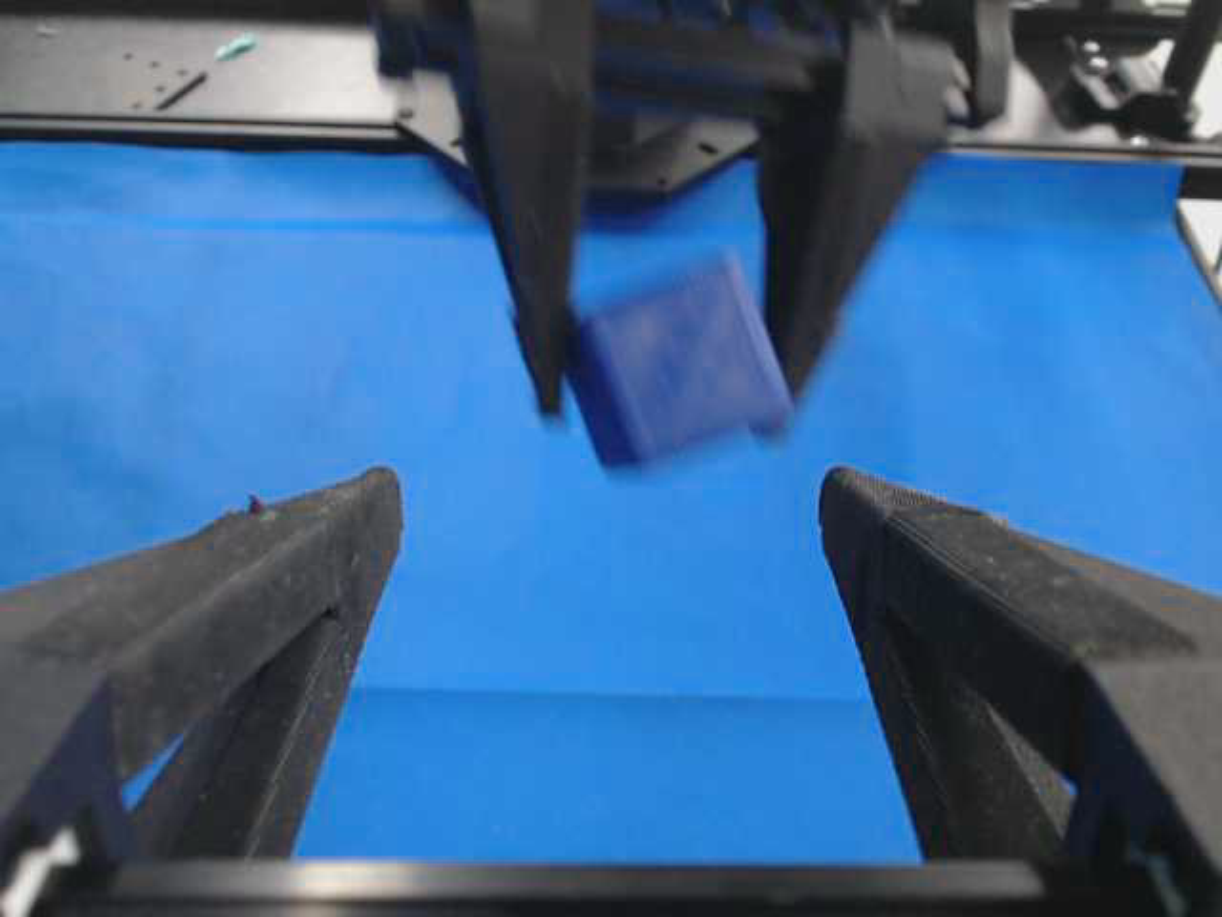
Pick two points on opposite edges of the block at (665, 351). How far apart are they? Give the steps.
Actual size: about 2.7 cm
Opposite edges: (644, 289), (700, 448)
Size in pixels = sqrt((700 - 644)^2 + (448 - 289)^2) = 169 px
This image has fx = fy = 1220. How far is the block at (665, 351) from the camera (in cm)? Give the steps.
Depth = focal length * actual size / size in pixels = 1220 * 2.7 / 169 = 19.5 cm
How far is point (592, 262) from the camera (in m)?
0.589
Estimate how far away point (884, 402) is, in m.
0.537
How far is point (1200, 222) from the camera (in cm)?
63.3
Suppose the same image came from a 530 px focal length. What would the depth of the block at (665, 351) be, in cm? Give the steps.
Depth = focal length * actual size / size in pixels = 530 * 2.7 / 169 = 8.5 cm
